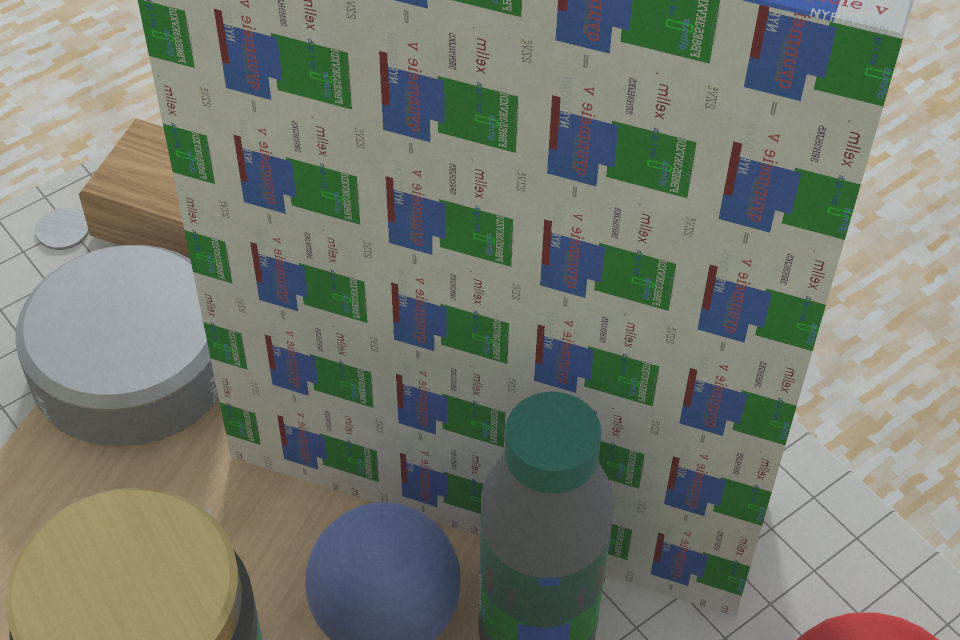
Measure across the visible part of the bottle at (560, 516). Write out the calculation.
True span ≈ 4.3 cm
Endpoints: (481, 515), (612, 517)
Apparent span = √((612 - 481)² + (517 - 515)²) = 131 px
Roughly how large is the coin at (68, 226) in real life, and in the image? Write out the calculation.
True span ≈ 2.2 cm
Endpoints: (37, 235), (85, 222)
Apparent span = √((85 - 37)² + (235 - 222)²) = 50 px
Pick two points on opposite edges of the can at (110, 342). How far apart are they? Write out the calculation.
True span ≈ 8.6 cm
Endpoints: (92, 251), (132, 445)
Apparent span = √((132 - 92)² + (445 - 251)²) = 198 px
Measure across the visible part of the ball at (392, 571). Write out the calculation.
True span ≈ 5.5 cm
Endpoints: (306, 571), (459, 571)
Apparent span = 459 - 306 = 153 px
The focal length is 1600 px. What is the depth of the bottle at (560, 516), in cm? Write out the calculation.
Distance = focal length · true span / apparent span = 1600 · 4.3 / 131 = 52.5 cm
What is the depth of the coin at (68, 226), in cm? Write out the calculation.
Distance = focal length · true span / apparent span = 1600 · 2.2 / 50 = 70.4 cm
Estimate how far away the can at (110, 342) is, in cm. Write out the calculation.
Distance = focal length · true span / apparent span = 1600 · 8.6 / 198 = 69.5 cm
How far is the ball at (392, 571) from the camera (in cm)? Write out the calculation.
Distance = focal length · true span / apparent span = 1600 · 5.5 / 153 = 57.5 cm
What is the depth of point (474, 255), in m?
0.496
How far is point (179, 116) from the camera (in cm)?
49.5
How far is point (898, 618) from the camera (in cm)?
54.9
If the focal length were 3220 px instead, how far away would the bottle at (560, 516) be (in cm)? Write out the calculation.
Distance = focal length · true span / apparent span = 3220 · 4.3 / 131 = 105.7 cm
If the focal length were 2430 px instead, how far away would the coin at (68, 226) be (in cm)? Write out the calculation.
Distance = focal length · true span / apparent span = 2430 · 2.2 / 50 = 106.9 cm
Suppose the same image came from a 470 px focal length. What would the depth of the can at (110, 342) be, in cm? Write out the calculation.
Distance = focal length · true span / apparent span = 470 · 8.6 / 198 = 20.4 cm
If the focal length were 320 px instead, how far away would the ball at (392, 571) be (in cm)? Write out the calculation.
Distance = focal length · true span / apparent span = 320 · 5.5 / 153 = 11.5 cm
